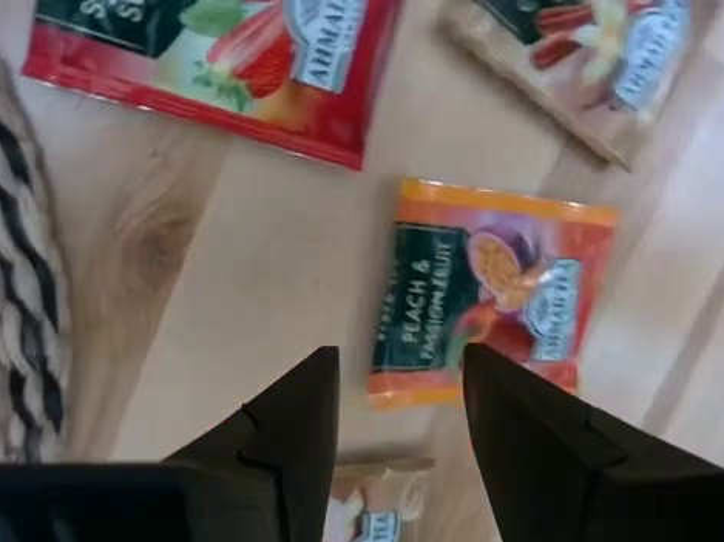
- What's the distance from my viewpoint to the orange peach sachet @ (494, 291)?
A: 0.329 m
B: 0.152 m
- B: 0.152 m
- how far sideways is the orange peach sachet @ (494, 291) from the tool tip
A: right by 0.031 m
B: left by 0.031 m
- A: right by 0.031 m
